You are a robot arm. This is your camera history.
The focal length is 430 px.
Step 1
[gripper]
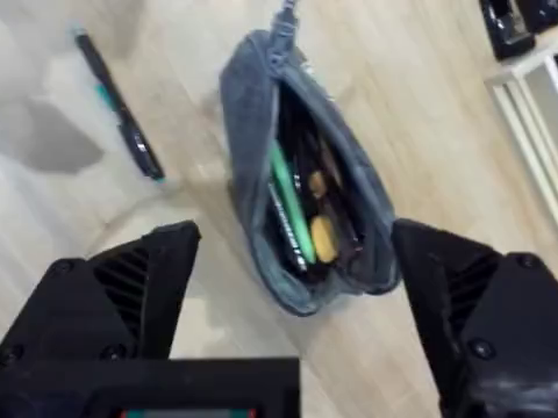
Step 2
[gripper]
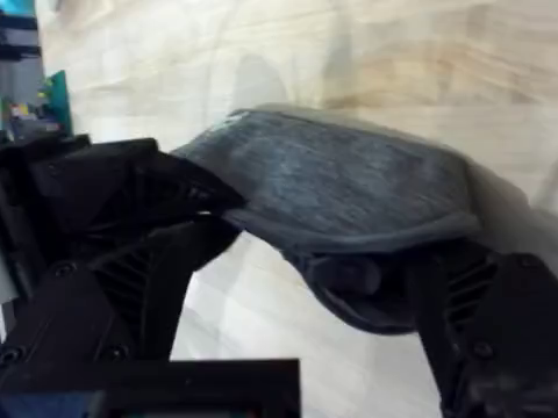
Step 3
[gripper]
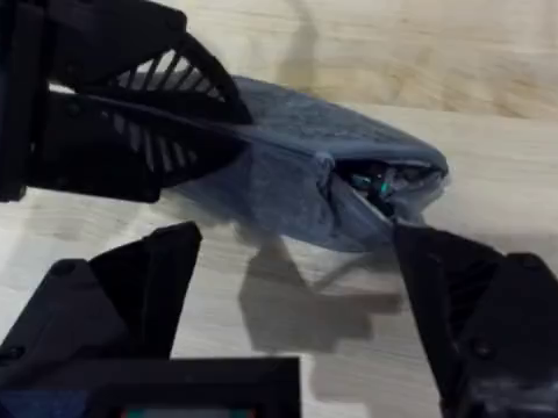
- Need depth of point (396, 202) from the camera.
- 23.6cm
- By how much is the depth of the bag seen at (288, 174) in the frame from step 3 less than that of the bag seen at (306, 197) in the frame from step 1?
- 13.4cm
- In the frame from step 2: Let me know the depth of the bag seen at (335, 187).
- 20.2cm
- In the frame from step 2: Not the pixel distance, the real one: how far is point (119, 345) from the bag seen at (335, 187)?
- 12.0cm
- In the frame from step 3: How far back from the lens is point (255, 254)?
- 30.7cm
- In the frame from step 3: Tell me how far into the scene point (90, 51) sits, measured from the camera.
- 17.3cm
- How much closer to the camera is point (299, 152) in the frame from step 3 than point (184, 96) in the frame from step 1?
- 14.7cm
